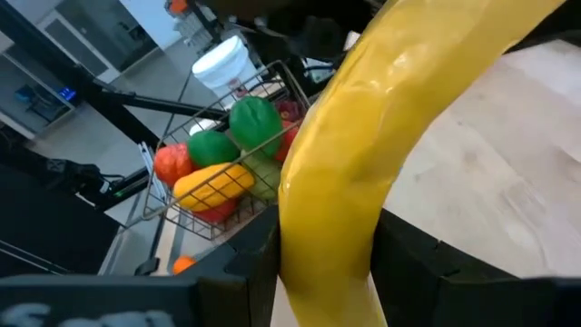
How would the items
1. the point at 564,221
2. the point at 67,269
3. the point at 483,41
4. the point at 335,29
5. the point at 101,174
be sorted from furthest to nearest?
the point at 67,269 > the point at 101,174 > the point at 564,221 > the point at 335,29 > the point at 483,41

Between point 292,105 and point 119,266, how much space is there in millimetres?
2213

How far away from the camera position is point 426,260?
6.4 centimetres

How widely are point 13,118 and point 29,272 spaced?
414.9 cm

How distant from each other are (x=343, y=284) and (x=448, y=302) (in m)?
0.039

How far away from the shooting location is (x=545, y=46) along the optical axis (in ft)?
1.301

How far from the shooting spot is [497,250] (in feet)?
0.897

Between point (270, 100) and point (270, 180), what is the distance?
11.91 inches

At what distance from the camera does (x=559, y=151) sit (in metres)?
0.301

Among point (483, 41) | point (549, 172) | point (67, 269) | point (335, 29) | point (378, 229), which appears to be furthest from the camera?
point (67, 269)

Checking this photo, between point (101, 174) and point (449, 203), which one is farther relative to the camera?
point (101, 174)

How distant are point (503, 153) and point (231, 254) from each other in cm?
36.8

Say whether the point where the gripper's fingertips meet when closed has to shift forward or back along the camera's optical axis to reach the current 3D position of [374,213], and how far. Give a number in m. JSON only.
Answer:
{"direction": "back", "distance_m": 0.026}

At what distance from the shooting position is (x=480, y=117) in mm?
377

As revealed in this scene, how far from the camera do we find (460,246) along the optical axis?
291 millimetres

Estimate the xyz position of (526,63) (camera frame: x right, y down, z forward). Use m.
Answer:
(0.320, -0.139, 0.396)

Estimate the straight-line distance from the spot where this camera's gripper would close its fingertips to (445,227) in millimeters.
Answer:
258

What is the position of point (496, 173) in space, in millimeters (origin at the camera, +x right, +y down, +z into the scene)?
(225, 9, 320)

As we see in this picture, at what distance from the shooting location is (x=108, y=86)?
58.0 centimetres

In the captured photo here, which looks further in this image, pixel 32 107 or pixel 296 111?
pixel 32 107

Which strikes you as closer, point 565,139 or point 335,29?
point 335,29

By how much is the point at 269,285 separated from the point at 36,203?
251.4 centimetres

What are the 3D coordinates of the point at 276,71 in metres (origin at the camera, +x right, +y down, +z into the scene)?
(-0.030, -0.185, 0.578)

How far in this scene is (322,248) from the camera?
0.084 m

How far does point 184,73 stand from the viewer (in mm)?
4187

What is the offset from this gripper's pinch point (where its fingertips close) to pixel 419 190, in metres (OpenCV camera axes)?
(0.145, 0.012, 0.246)

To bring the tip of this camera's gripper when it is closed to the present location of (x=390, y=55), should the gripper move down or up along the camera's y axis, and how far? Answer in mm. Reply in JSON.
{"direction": "up", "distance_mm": 44}
